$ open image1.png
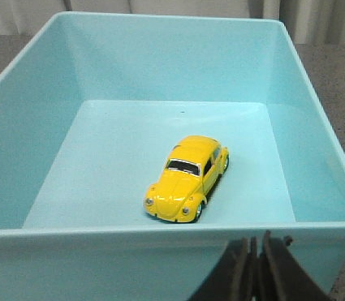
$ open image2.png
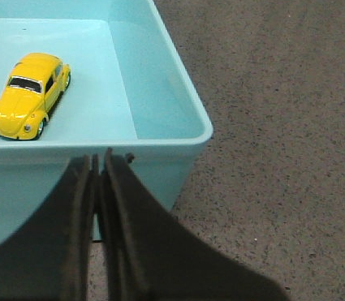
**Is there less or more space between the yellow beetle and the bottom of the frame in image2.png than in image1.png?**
More

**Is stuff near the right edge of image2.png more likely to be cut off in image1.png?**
Yes

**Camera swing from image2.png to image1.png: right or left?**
Left

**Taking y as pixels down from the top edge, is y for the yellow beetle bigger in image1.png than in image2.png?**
Yes

